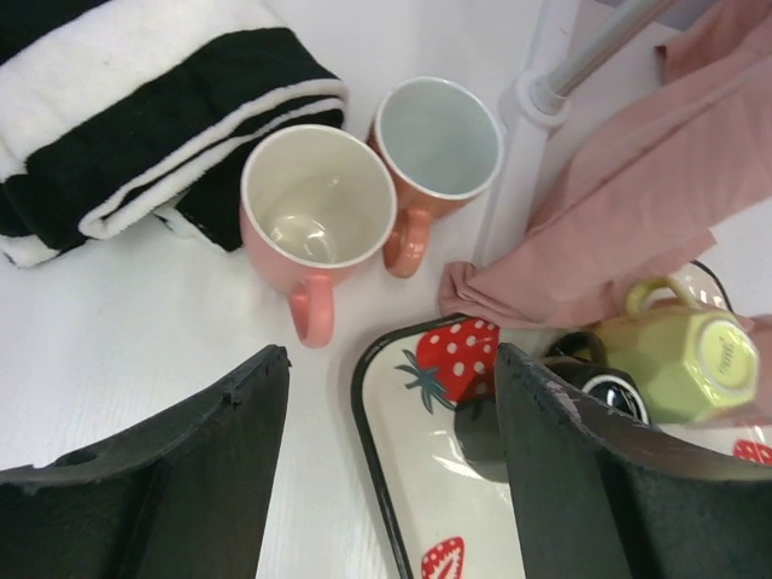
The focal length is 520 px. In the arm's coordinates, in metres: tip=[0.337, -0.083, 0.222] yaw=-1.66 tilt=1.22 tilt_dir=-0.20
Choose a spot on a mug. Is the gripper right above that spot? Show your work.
Mug: pixel (319, 205)
Where the gripper would land: (298, 415)
Offset right in the picture ~ 0.003 m
Offset up in the picture ~ 0.135 m
Picture right, in the arm's axes = (cos(yaw), sin(yaw)) = (cos(-1.66), sin(-1.66)) = (-0.089, -0.996)
Picture up, in the arm's axes = (-sin(yaw), cos(yaw)) = (0.996, -0.089)
Move = offset right * picture right + offset up * picture up = 0.003 * (-0.089, -0.996) + 0.135 * (0.996, -0.089) = (0.134, -0.015) m
Target = tip + move = (0.337, -0.083) + (0.134, -0.015) = (0.471, -0.098) m
Length of the move = sqrt(0.134**2 + (-0.015)**2) = 0.135 m
Lined up (within 0.02 m)? 0.135 >= 0.02, so no
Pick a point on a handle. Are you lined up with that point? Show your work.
Handle: pixel (311, 306)
Where the gripper would land: (298, 415)
Offset right in the picture ~ -0.005 m (measured in the arm's xy plane; from this camera angle, the point appears right of the landing spot)
Offset up in the picture ~ 0.049 m
Picture right, in the arm's axes = (cos(yaw), sin(yaw)) = (cos(-1.66), sin(-1.66)) = (-0.089, -0.996)
Picture up, in the arm's axes = (-sin(yaw), cos(yaw)) = (0.996, -0.089)
Move = offset right * picture right + offset up * picture up = -0.005 * (-0.089, -0.996) + 0.049 * (0.996, -0.089) = (0.049, 0.001) m
Target = tip + move = (0.337, -0.083) + (0.049, 0.001) = (0.386, -0.082) m
Length of the move = sqrt(0.049**2 + 0.001**2) = 0.049 m
Lined up (within 0.02 m)? 0.049 >= 0.02, so no
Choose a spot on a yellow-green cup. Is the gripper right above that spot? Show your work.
Yellow-green cup: pixel (680, 346)
Where the gripper would land: (298, 415)
Offset right in the picture ~ 0.214 m
Offset up in the picture ~ 0.035 m
Picture right, in the arm's axes = (cos(yaw), sin(yaw)) = (cos(-1.66), sin(-1.66)) = (-0.089, -0.996)
Picture up, in the arm's axes = (-sin(yaw), cos(yaw)) = (0.996, -0.089)
Move = offset right * picture right + offset up * picture up = 0.214 * (-0.089, -0.996) + 0.035 * (0.996, -0.089) = (0.016, -0.216) m
Target = tip + move = (0.337, -0.083) + (0.016, -0.216) = (0.353, -0.299) m
Length of the move = sqrt(0.016**2 + (-0.216)**2) = 0.217 m
Lined up (within 0.02 m)? 0.217 >= 0.02, so no
